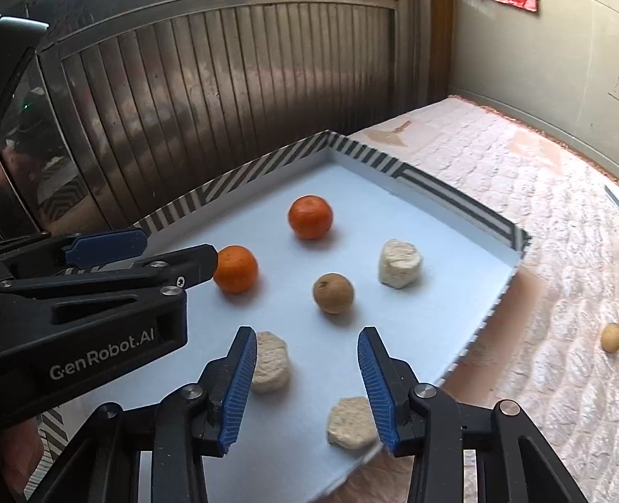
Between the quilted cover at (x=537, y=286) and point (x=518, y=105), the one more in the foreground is the quilted cover at (x=537, y=286).
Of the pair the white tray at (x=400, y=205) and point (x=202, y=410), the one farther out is the white tray at (x=400, y=205).
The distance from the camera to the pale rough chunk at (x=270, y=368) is 5.5 inches.
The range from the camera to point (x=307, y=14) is 13.3 inches.
